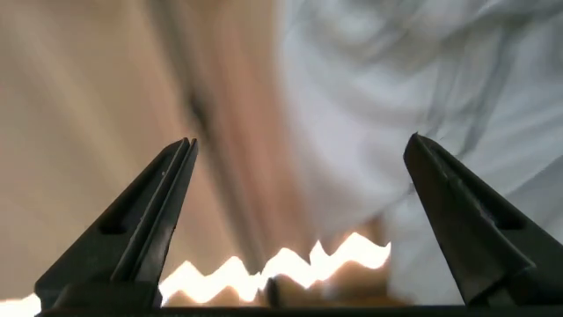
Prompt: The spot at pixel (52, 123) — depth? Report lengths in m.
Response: around 0.619 meters

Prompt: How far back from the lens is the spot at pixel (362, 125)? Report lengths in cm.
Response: around 47.7 centimeters

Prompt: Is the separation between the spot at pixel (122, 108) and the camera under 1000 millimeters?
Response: yes

